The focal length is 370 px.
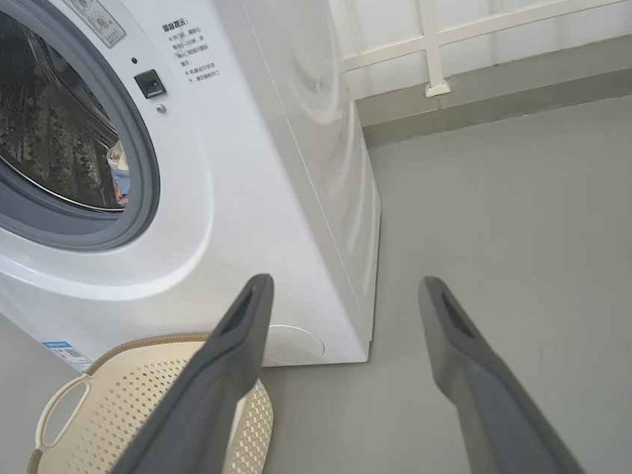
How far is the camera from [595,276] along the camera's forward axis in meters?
0.499

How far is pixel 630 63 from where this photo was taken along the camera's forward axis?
781 millimetres

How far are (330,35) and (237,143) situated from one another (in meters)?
0.330

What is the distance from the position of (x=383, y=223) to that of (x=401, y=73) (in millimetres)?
509

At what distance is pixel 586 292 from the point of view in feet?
1.599

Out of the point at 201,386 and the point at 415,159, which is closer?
the point at 201,386

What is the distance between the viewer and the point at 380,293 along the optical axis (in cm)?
62.2

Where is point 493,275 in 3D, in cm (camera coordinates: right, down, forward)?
(28.1, 6.2, 56.8)

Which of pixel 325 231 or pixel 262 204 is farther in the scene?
pixel 325 231

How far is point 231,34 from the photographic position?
27.4 cm

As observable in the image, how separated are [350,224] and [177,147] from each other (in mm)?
253

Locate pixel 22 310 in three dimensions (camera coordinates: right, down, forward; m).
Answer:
(-0.459, 0.115, 0.586)

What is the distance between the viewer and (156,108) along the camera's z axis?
0.333 m

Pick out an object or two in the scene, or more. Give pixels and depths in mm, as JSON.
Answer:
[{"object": "white railing", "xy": [529, 16], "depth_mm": 872}]

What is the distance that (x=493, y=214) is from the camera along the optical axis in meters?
0.672

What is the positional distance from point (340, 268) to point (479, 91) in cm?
73.9

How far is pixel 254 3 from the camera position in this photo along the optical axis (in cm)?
30.9

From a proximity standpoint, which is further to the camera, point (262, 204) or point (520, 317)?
point (520, 317)
